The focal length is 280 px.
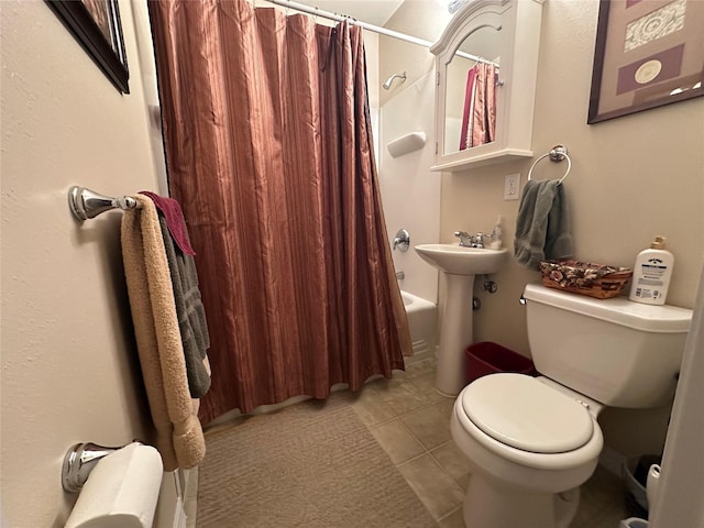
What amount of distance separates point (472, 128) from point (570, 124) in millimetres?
431

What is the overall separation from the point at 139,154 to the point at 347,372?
1377 millimetres

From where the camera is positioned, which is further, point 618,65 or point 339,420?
point 339,420

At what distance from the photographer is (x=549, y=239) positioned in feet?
3.87

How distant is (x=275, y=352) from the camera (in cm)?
140

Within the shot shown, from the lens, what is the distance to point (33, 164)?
1.11ft

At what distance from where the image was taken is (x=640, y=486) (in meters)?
0.94

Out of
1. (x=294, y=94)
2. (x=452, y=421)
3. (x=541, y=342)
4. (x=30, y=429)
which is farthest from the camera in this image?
(x=294, y=94)

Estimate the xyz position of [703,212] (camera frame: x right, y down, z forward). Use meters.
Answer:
(1.04, -0.15, 0.84)

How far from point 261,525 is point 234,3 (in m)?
1.98

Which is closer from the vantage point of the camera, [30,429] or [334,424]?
[30,429]

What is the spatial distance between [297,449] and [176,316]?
99 cm

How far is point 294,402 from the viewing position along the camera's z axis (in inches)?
61.9

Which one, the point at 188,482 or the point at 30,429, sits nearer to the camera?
the point at 30,429

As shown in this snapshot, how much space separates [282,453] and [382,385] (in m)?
0.69

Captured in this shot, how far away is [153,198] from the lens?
709mm

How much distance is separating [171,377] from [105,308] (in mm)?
178

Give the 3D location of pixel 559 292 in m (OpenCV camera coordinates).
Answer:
(0.78, 0.11, 1.07)

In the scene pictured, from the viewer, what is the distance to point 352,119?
1.41m

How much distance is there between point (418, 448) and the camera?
127 centimetres

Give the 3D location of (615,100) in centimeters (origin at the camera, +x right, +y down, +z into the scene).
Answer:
(92, -57, 99)

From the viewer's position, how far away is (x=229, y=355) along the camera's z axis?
135cm

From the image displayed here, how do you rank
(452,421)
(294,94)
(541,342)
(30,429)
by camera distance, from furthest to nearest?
(294,94) > (541,342) > (452,421) > (30,429)
